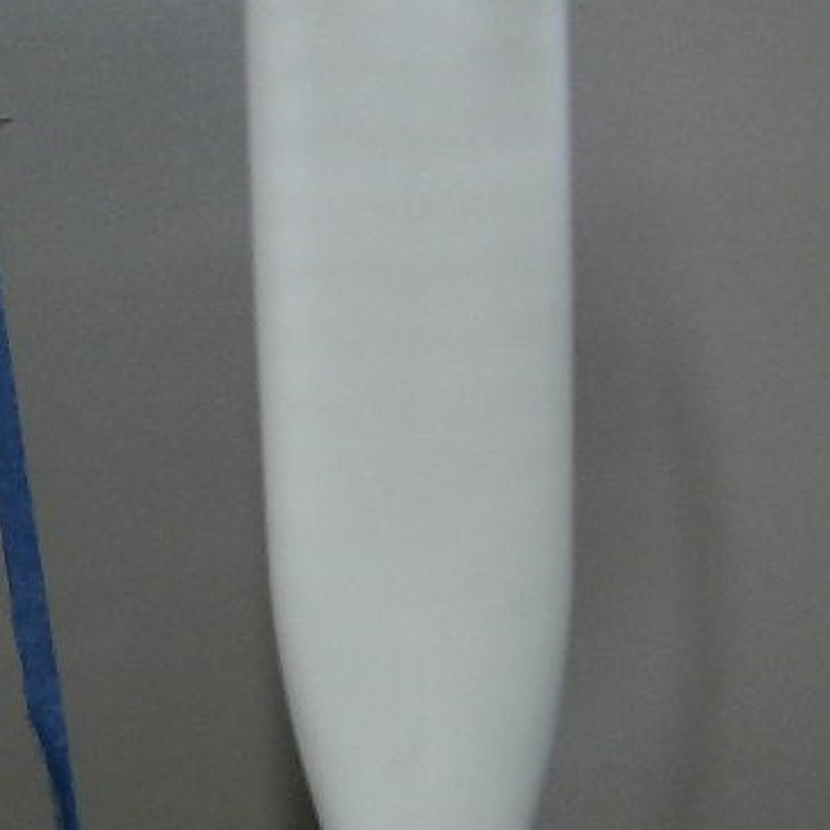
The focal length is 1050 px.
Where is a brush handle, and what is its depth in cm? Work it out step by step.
Location: (407, 62)
Endpoints: (269, 492), (569, 487)
Size in the image = sqrt((569 - 269)^2 + (492 - 487)^2) = 300 px
Real size: about 3.4 cm
Depth = focal length * real size / size in the image = 1050 * 3.4 / 300 = 11.9 cm
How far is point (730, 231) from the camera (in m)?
0.279
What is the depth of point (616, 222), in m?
0.279
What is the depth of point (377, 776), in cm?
11.8
